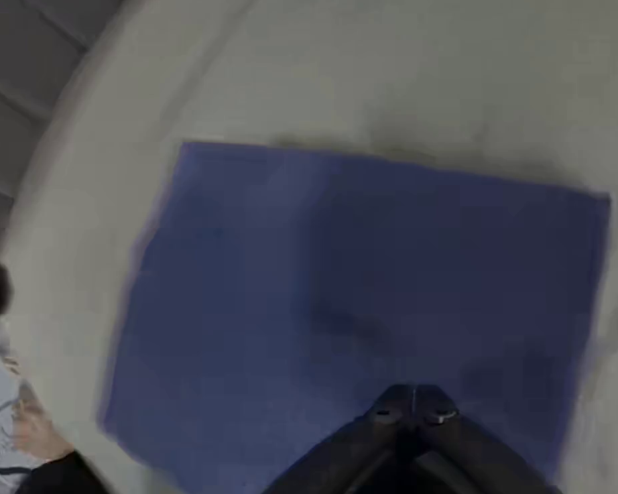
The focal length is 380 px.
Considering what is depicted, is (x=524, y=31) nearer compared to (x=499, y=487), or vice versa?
(x=499, y=487)

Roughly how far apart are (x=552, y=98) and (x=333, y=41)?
0.152 meters

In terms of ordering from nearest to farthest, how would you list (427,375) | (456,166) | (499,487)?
(499,487), (427,375), (456,166)

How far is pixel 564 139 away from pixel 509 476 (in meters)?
0.141

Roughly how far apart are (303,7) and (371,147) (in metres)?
0.166

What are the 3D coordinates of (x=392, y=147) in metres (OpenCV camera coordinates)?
(0.040, -0.050, 0.182)

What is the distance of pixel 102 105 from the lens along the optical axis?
18.33 inches

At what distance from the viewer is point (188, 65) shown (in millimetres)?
342

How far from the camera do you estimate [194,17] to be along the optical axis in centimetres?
38.5

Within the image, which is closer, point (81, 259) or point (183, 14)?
point (81, 259)

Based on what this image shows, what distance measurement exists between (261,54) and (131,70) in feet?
0.901

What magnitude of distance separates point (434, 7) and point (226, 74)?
17.3 cm

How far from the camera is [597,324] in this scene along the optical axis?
0.111m

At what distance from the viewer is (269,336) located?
7.46 inches

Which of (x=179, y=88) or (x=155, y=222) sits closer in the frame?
(x=155, y=222)

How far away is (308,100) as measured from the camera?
0.745 feet

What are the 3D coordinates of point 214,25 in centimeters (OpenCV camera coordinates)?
(-10.9, -21.8, 34.5)

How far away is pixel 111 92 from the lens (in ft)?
1.509

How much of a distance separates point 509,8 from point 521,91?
65 mm

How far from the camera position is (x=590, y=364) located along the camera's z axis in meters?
0.109

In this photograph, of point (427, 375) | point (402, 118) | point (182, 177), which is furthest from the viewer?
point (182, 177)

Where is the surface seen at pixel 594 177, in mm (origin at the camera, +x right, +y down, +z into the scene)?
(116, -28, 123)

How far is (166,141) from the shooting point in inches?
12.28
